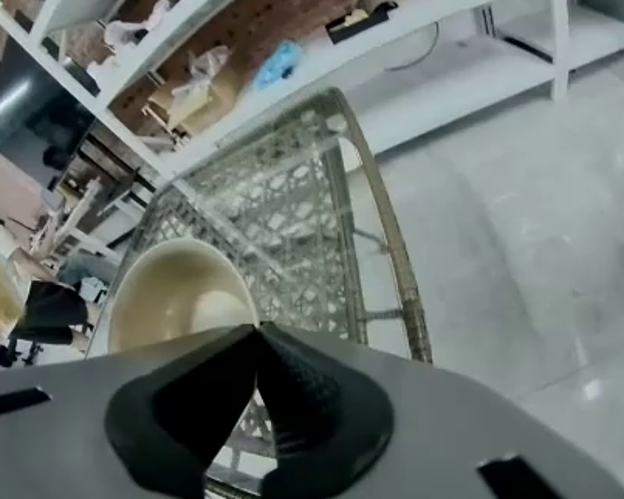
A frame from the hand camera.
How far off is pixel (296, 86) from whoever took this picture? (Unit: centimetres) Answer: Roughly 65.7 cm.
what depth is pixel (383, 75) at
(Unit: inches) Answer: Roughly 42.5 in.
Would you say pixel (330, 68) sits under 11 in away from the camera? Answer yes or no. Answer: No.
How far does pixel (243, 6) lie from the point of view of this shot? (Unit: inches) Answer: Roughly 29.2 in.
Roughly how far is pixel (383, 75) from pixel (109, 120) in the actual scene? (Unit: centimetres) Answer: Roughly 139.4 cm.
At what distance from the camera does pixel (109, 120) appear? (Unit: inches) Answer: Roughly 24.4 in.
